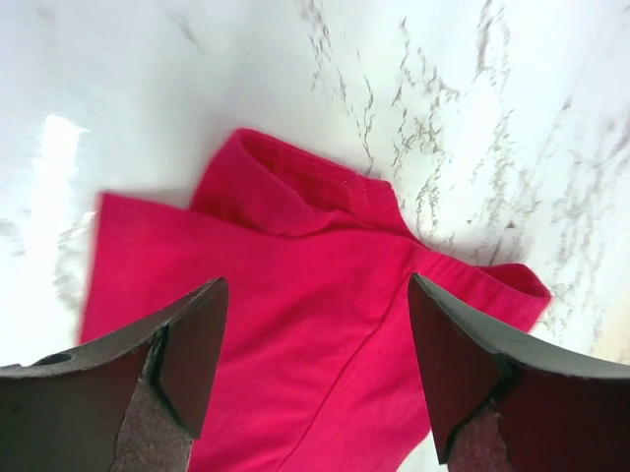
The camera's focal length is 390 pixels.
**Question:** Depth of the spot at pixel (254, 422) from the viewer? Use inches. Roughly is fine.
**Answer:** 10 in

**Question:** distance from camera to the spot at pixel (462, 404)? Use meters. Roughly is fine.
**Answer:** 0.09 m

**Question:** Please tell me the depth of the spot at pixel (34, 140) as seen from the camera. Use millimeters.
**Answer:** 156 mm

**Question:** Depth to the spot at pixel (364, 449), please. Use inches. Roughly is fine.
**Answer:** 11 in

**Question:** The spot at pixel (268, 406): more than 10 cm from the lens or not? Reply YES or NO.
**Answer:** YES

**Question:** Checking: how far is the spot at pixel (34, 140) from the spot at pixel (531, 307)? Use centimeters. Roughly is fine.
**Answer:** 30 cm

